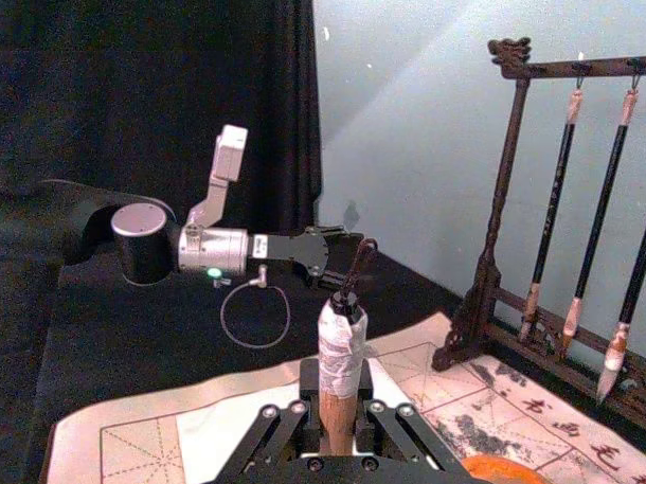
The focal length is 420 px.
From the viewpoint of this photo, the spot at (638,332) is 18.5in away.
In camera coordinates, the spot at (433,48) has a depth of 26.8in.
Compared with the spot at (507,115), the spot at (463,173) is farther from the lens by 3.4in.
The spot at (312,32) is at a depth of 39.6in.
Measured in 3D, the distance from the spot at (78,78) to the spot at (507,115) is 32.2in.
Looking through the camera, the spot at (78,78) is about 33.0in away.
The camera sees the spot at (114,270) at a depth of 29.6in.
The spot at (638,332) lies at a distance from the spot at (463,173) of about 12.4in.
